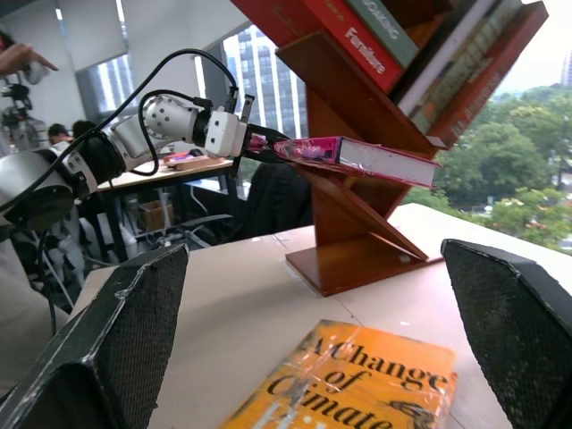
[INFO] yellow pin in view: no
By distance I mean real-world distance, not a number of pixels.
[INFO] dist the spot at (46, 198) to the spot at (311, 123): 0.37 meters
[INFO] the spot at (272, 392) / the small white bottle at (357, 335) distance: no small white bottle visible
[INFO] viewer distance to the spot at (238, 412): 0.30 meters
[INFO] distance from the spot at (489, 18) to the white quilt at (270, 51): no white quilt visible
